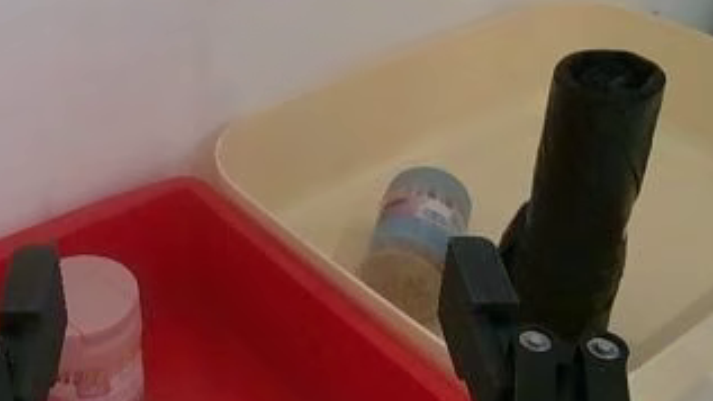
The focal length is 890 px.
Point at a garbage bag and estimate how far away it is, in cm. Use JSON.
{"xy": [561, 248], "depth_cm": 37.5}
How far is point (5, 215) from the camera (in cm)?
43.0
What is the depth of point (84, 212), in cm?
44.9
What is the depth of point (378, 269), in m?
0.465
